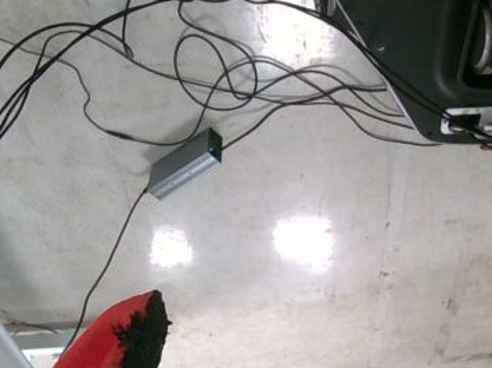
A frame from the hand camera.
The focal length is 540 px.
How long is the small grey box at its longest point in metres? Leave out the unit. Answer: 0.23
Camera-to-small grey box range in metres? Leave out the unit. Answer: 1.32
